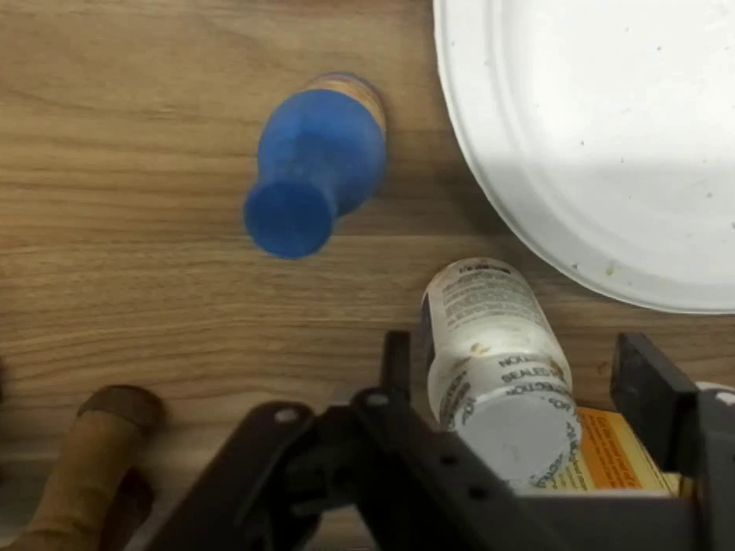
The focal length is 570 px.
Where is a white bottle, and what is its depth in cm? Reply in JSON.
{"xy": [499, 329], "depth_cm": 17.3}
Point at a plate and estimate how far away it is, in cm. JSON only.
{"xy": [689, 157], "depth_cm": 21.2}
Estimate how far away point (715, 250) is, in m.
0.222
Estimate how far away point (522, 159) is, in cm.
19.7
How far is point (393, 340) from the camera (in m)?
0.154
